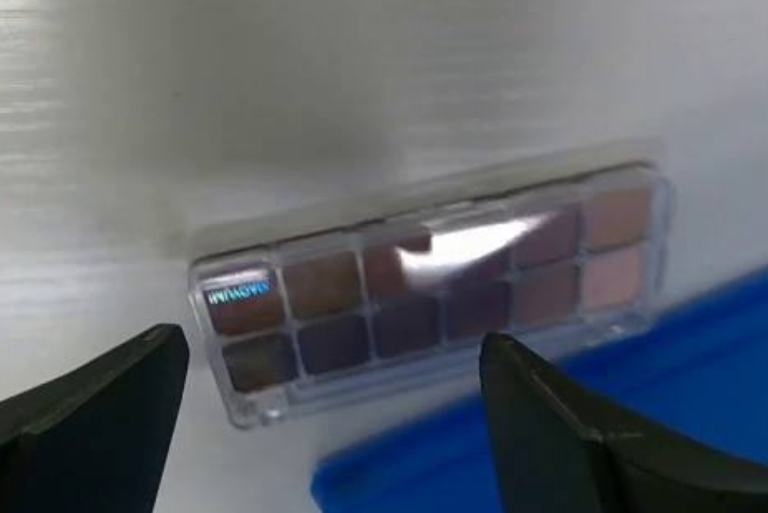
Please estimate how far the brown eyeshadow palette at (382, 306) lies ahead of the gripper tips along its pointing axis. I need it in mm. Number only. 24
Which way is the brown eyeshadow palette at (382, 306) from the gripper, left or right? right
